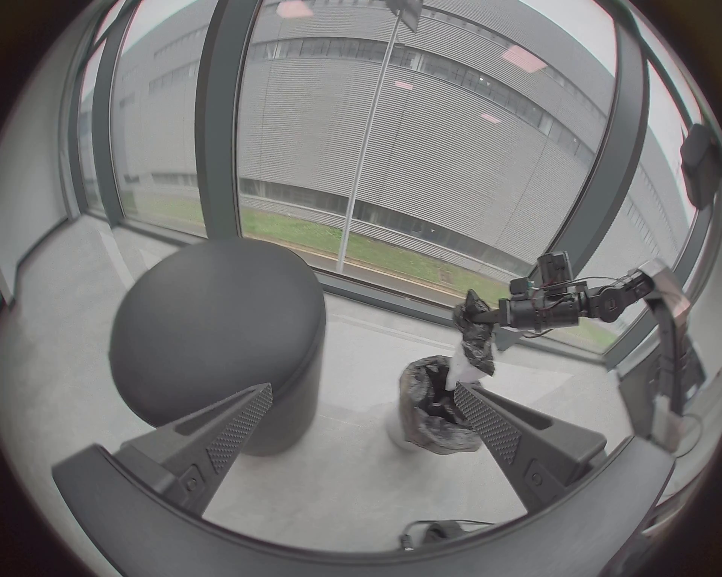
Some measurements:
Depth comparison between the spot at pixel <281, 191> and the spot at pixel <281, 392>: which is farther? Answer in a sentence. From the camera's viewpoint, the farther of the spot at pixel <281, 191> and the spot at pixel <281, 392> is the spot at pixel <281, 191>.
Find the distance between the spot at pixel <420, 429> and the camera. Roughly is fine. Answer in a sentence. Seen from the camera, the spot at pixel <420, 429> lies at a depth of 0.32 metres.
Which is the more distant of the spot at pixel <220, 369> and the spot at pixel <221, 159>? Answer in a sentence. In terms of distance to the camera, between the spot at pixel <220, 369> and the spot at pixel <221, 159> the larger belongs to the spot at pixel <221, 159>.
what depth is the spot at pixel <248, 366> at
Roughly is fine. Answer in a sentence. Seen from the camera, the spot at pixel <248, 366> lies at a depth of 0.16 metres.
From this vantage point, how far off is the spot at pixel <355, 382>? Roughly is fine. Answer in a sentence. The distance between the lens and the spot at pixel <355, 382> is 0.61 metres.
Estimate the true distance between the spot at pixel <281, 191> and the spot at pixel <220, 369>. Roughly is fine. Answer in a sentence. The direct distance between the spot at pixel <281, 191> and the spot at pixel <220, 369> works out to 0.78 metres.
